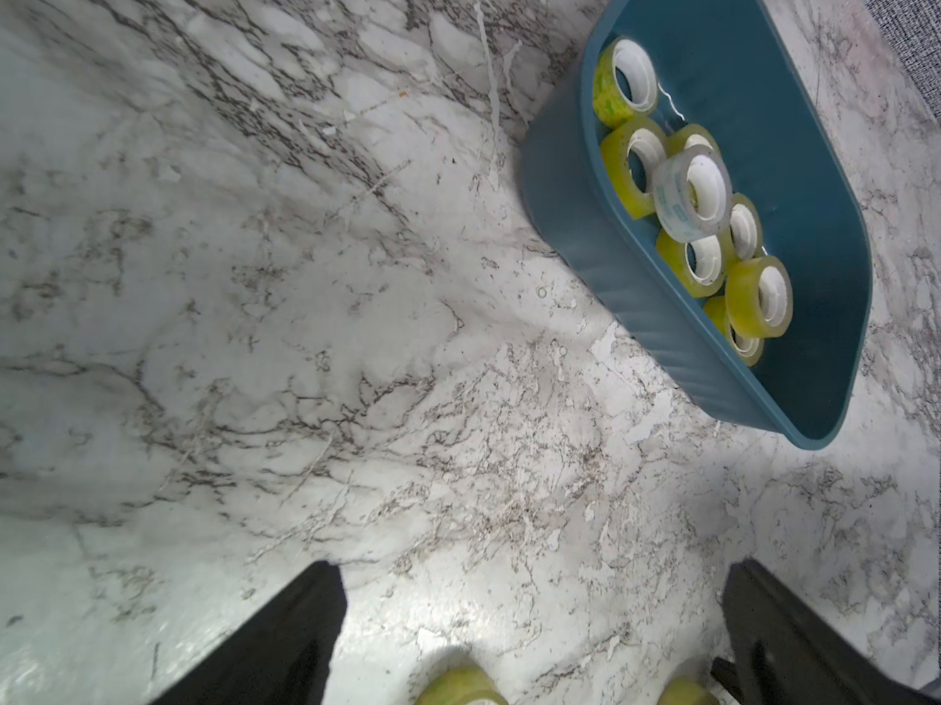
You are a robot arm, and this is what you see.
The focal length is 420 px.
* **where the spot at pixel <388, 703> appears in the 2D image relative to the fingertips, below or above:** below
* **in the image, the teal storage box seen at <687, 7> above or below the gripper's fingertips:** above
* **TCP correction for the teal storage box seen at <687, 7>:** right: 84 mm; up: 134 mm
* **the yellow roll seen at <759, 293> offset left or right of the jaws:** right: 146 mm
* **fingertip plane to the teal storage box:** 208 mm
